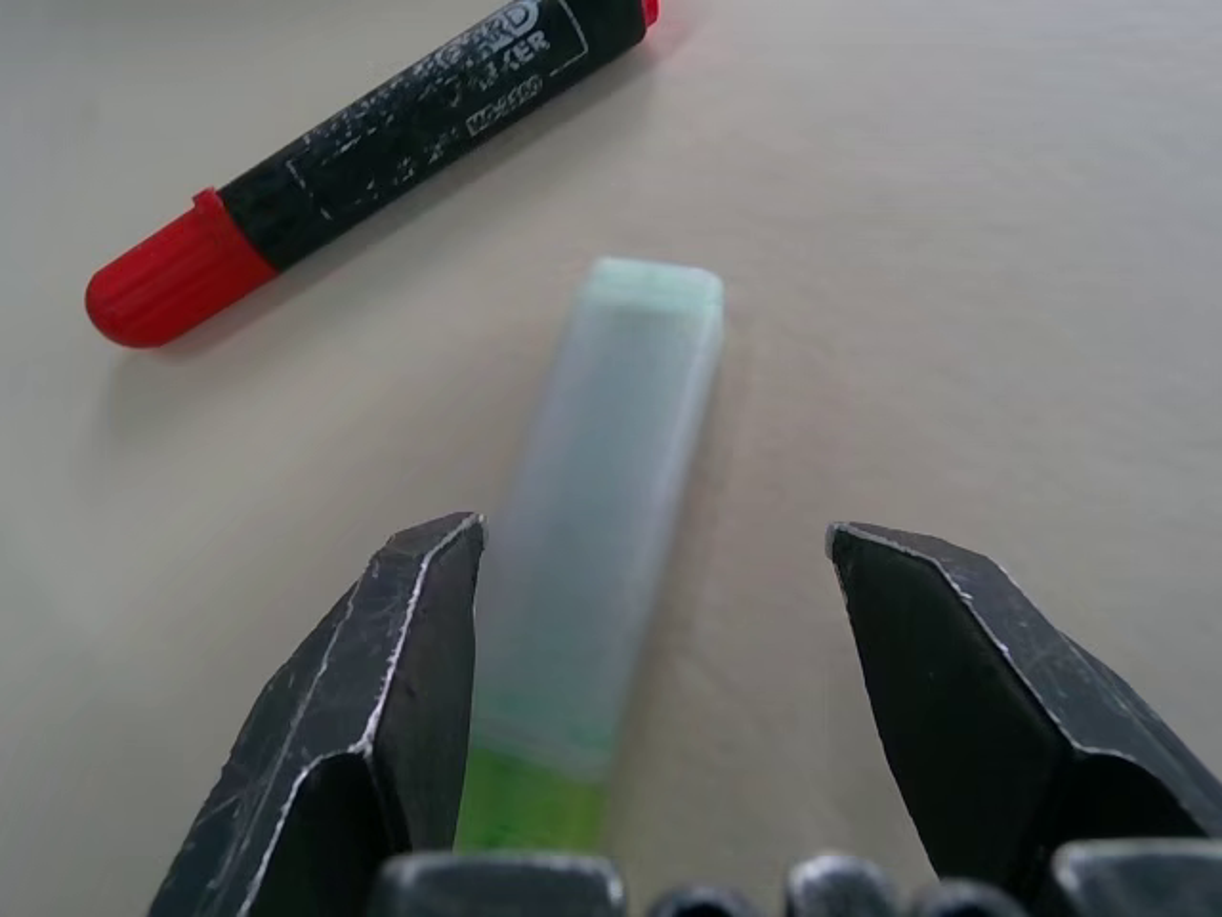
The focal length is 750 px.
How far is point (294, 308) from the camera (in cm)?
15.3
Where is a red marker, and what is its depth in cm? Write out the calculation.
Position in the image: (249, 230)
Edge pixels: (344, 112), (397, 196)
Span in the image = sqrt((397 - 344)^2 + (196 - 112)^2) = 99 px
Real span ≈ 1.9 cm
Distance from the camera = focal length * real span / span in the image = 750 * 1.9 / 99 = 14.4 cm
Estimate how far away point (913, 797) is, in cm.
7.9
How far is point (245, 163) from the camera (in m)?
0.17
